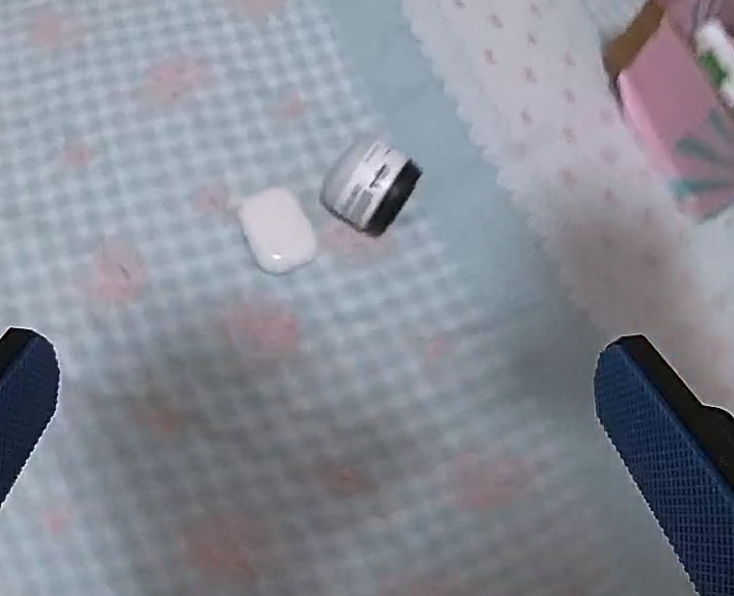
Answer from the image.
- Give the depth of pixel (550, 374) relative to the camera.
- Pixel (550, 374) sits about 0.437 m away.
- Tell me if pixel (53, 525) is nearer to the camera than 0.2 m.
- No
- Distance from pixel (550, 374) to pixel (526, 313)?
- roughly 0.048 m
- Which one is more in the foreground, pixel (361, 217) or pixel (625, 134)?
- I'd say pixel (361, 217).
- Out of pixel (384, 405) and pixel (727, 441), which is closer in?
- Pixel (727, 441), it seems.
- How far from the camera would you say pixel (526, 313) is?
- It's about 0.450 m away.
